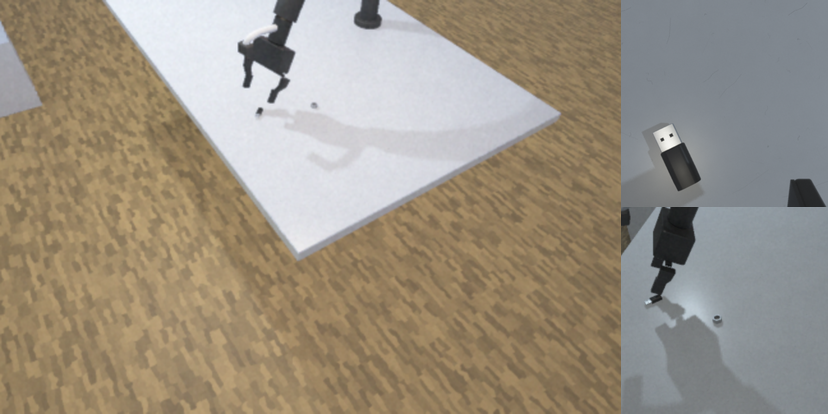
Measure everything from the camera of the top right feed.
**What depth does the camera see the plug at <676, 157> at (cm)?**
15.2 cm.

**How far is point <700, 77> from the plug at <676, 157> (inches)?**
Roughly 1.8 in.

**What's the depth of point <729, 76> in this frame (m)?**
Approximately 0.167 m.

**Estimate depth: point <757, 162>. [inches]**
Point <757, 162> sits about 6.5 in away.

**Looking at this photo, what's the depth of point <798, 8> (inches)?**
Point <798, 8> sits about 6.8 in away.

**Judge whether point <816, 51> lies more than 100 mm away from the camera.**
yes

